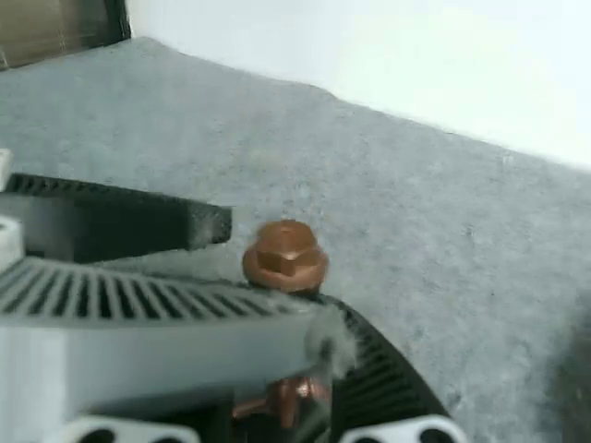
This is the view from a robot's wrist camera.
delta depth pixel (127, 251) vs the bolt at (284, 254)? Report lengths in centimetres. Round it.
About 2 centimeters.
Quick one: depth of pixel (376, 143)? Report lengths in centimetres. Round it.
About 41 centimeters.
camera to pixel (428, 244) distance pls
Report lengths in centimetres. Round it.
About 30 centimeters.
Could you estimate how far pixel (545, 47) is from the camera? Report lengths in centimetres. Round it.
About 36 centimeters.
